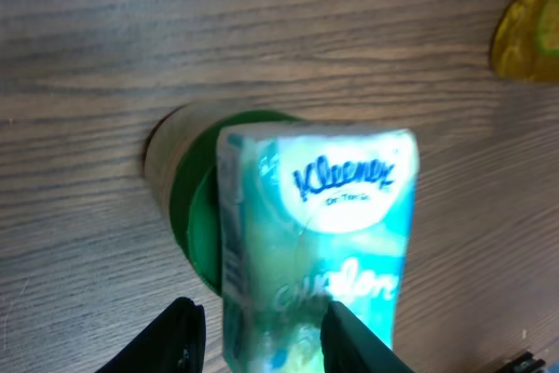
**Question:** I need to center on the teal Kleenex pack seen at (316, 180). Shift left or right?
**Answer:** right

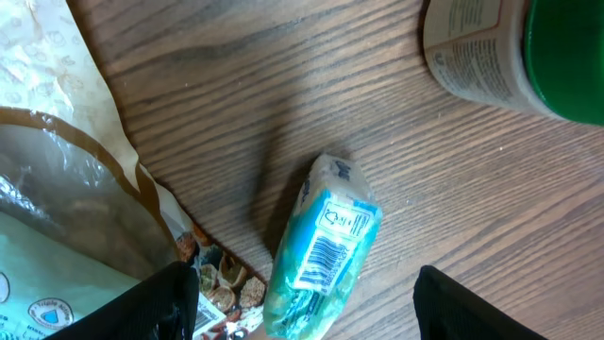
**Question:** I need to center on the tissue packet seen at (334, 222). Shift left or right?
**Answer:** right

